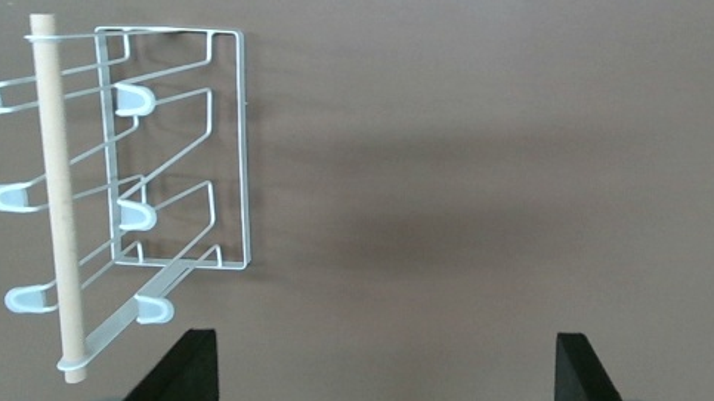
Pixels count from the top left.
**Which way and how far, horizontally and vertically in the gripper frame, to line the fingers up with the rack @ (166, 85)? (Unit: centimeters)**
It's 22.9 cm left and 6.7 cm up.

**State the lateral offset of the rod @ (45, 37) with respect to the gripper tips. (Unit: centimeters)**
Just about 21.3 cm left.

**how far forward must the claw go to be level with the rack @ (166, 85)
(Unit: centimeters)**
Still 36.6 cm.

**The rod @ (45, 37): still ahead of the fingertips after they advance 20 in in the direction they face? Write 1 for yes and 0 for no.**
0

